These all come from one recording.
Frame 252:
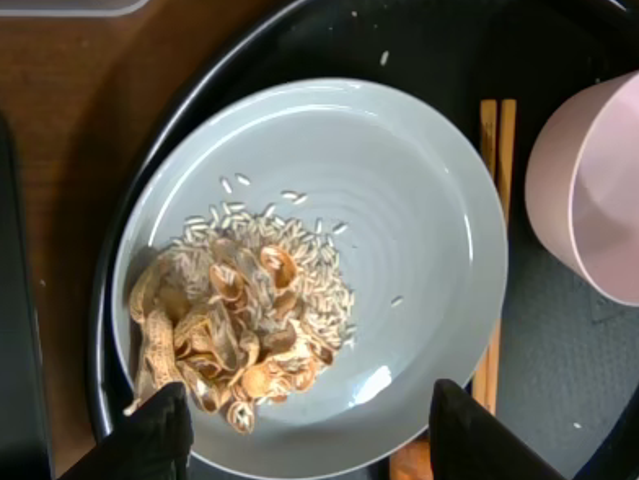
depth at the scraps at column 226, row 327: 8.7 in
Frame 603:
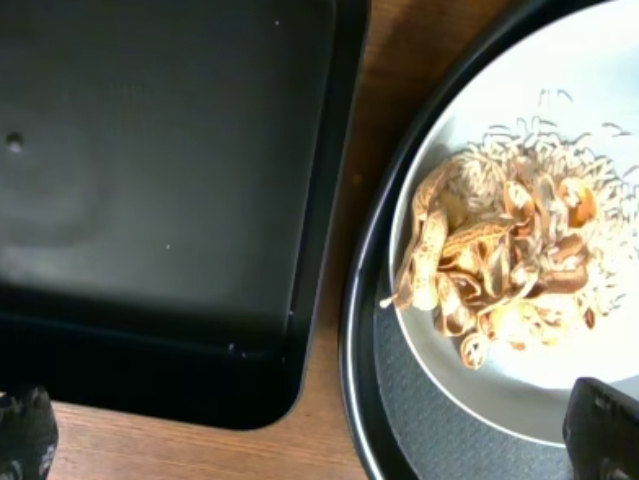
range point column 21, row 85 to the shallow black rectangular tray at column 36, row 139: 0.9 in
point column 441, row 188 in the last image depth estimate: 8.0 in
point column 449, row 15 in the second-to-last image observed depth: 9.7 in
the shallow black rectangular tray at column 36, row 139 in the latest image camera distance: 8.6 in
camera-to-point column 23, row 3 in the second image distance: 7.8 in
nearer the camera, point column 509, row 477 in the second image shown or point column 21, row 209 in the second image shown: Point column 21, row 209 in the second image shown
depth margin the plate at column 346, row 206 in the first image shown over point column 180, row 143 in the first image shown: 1.5 in
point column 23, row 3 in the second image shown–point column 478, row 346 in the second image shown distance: 9.1 in
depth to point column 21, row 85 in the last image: 8.3 in
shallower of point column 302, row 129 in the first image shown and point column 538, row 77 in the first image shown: Point column 302, row 129 in the first image shown
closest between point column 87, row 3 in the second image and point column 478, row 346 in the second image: Point column 87, row 3 in the second image
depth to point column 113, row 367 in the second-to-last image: 8.6 in
